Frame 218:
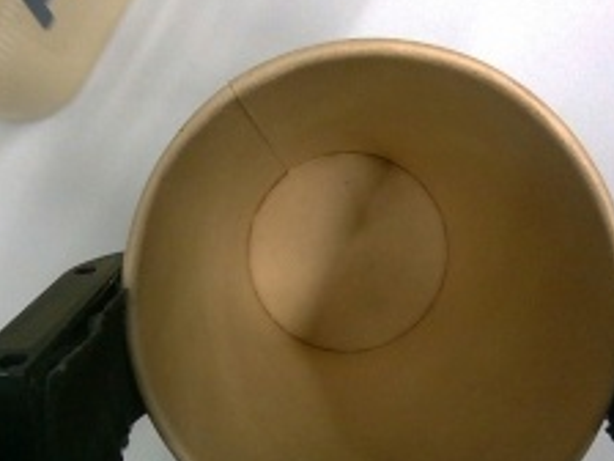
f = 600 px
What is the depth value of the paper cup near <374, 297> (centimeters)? 16.2 cm
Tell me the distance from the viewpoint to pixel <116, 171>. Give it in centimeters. 20.3 cm
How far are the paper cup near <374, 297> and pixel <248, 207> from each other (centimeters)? 4.3 cm
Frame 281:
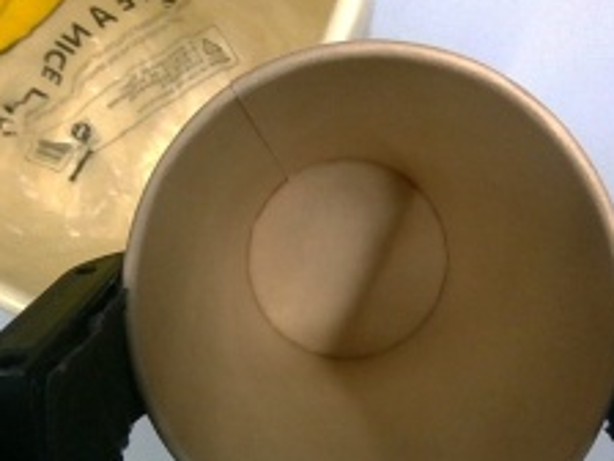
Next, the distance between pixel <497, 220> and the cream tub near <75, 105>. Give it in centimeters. 26.9 cm
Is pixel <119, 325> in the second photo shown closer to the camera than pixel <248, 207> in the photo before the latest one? yep
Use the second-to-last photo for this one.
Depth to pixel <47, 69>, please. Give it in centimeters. 17.3 cm
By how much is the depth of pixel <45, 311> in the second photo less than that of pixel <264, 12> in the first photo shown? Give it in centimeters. 12.3 cm
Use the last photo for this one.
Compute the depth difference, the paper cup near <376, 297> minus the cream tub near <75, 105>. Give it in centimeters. -16.1 cm
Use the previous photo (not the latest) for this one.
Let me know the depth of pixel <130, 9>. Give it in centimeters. 20.1 cm
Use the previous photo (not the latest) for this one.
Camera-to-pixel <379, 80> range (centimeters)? 9.1 cm
